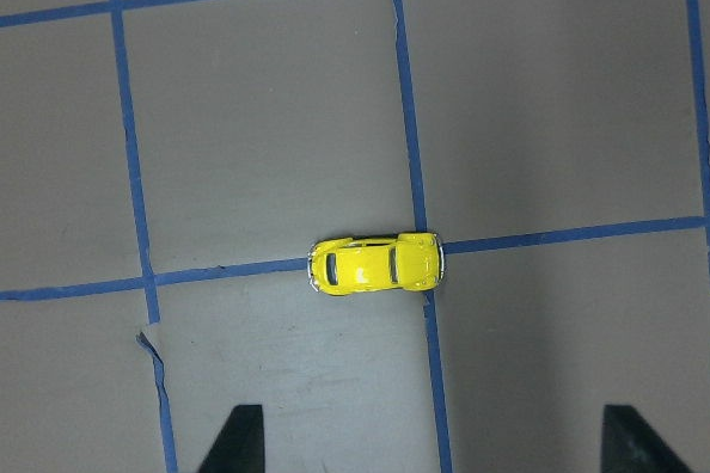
Question: How far forward, along the gripper's axis, is the yellow beetle car from the tips of the jaws in cm?
Answer: 27.8cm.

Question: Say whether the arm needs to shift left or right to align with the yellow beetle car.
Answer: Left.

